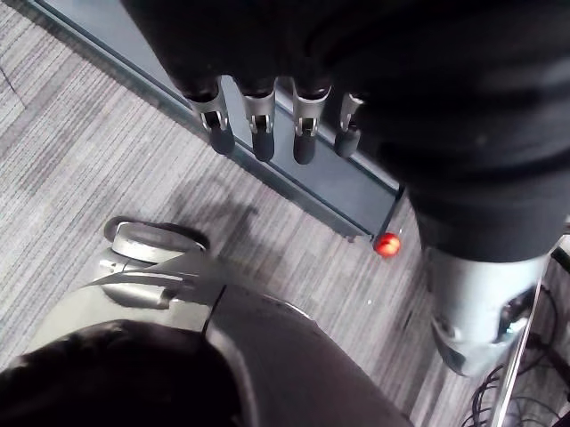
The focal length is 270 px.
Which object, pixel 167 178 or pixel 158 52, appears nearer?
pixel 158 52

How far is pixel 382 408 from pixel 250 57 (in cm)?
15.8

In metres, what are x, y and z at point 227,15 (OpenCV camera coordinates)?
(-0.015, -0.048, 0.063)

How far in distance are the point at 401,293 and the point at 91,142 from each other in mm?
740

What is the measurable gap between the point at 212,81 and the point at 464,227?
0.098m

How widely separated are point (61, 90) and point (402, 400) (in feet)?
3.245

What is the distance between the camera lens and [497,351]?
10.4 centimetres

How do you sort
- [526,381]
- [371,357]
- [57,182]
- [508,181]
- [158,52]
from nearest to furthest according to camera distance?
[508,181]
[158,52]
[57,182]
[371,357]
[526,381]

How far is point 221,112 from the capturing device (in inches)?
5.42

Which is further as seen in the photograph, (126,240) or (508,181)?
(126,240)

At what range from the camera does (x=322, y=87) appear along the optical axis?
117 millimetres

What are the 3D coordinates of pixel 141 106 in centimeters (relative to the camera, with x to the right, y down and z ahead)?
(-29.4, -22.3, 52.2)

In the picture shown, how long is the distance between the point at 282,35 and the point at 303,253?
0.551 metres

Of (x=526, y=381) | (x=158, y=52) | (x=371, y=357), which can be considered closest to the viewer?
(x=158, y=52)

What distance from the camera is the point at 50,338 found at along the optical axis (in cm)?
16.3

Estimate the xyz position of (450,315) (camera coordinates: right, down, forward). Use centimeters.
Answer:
(5.7, 3.4, 9.9)

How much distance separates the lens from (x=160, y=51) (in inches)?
3.12

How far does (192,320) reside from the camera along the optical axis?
0.155 meters

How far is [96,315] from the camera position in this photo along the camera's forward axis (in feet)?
0.538

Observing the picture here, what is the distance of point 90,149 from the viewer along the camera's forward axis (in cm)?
49.3

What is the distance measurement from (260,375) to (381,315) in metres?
0.614

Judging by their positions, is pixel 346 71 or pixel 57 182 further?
pixel 57 182

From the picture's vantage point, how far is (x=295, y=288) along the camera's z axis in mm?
597
